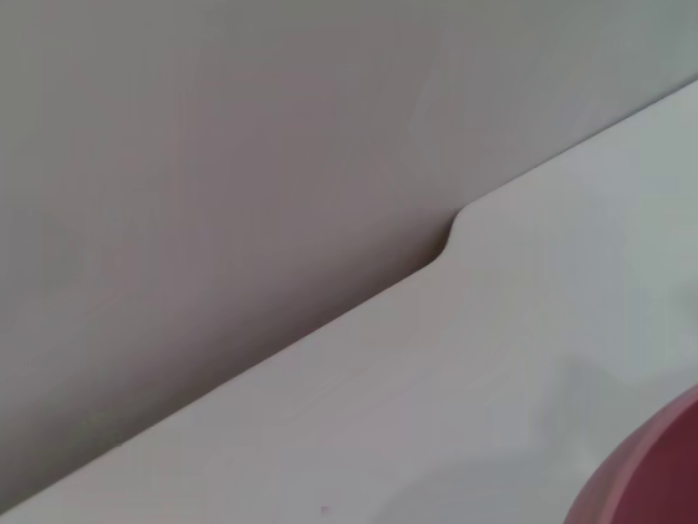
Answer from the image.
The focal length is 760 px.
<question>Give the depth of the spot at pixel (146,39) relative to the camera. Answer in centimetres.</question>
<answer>Somewhere near 25.3cm.</answer>
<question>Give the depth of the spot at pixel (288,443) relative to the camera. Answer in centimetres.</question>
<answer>Somewhere near 34.0cm.</answer>
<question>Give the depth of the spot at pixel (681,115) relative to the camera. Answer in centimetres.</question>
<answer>Somewhere near 56.3cm.</answer>
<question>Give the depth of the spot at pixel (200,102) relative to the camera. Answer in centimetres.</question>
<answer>Somewhere near 28.3cm.</answer>
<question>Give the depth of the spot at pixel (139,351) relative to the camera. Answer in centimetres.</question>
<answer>Somewhere near 35.1cm.</answer>
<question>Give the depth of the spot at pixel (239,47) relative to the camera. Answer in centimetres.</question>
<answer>Somewhere near 28.0cm.</answer>
